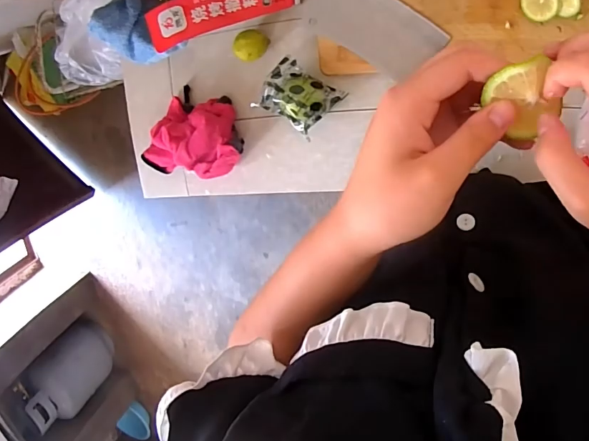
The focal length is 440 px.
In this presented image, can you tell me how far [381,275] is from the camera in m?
0.311

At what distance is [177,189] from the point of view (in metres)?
0.722

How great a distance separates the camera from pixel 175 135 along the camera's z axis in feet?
1.983

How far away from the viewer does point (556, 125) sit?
182 mm

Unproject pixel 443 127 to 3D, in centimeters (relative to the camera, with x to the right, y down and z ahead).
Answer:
(8.1, -5.3, 22.9)

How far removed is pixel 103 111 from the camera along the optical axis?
1.780 metres

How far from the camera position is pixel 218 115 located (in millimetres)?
599

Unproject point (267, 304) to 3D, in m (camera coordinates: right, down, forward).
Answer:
(-0.021, 0.060, 0.318)

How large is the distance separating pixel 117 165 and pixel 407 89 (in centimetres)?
192.2

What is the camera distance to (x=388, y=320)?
0.243m

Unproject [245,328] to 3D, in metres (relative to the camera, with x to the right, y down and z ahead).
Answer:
(-0.041, 0.083, 0.340)

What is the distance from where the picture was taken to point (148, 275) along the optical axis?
2.059m

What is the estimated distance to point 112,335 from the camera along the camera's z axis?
7.626ft

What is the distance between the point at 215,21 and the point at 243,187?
0.254m
